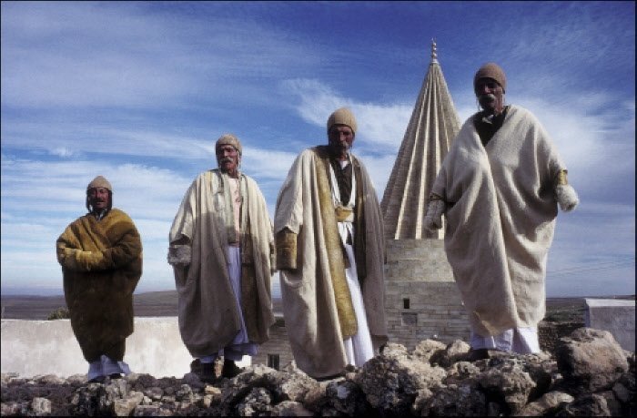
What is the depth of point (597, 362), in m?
2.615
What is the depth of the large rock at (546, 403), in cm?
250.0
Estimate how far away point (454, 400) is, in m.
2.556
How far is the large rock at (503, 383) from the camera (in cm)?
252.1
